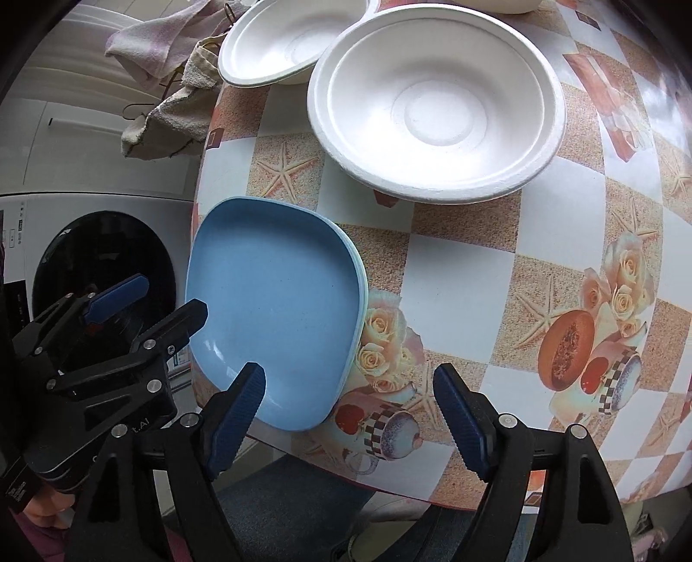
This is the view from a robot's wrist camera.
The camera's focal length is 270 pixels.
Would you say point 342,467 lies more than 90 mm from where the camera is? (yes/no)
yes

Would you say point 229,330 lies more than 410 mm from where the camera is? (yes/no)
no

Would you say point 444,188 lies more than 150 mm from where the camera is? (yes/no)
no

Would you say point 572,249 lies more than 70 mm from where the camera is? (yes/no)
yes

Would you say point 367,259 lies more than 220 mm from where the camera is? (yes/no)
no

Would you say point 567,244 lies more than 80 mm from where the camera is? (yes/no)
yes

